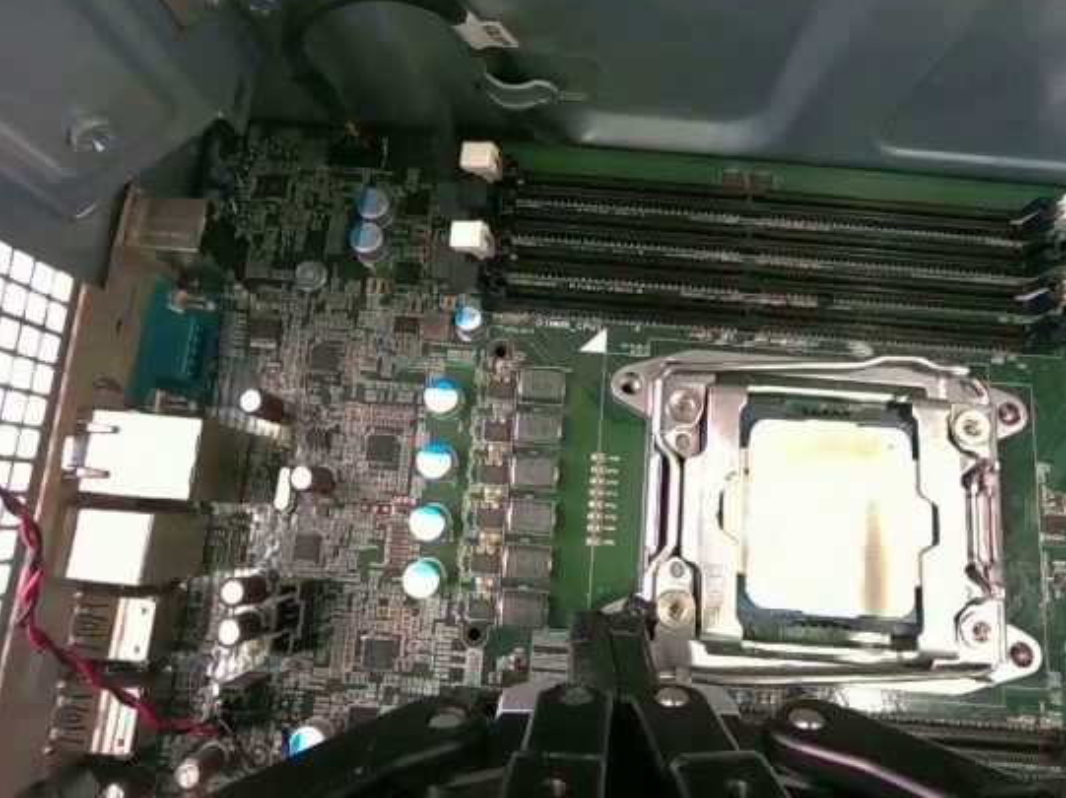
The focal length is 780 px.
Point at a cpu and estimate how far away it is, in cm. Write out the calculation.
Position in the image: (826, 513)
Edges: (835, 617), (841, 420)
Span in pixels = √((841 - 835)² + (617 - 420)²) = 197 px
Actual span ≈ 4.5 cm
Depth = focal length × actual span / span in pixels = 780 × 4.5 / 197 = 17.8 cm
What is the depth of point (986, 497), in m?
0.183
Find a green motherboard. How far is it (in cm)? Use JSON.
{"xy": [332, 446], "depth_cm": 18.8}
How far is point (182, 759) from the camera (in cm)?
17.0
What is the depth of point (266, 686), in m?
0.175
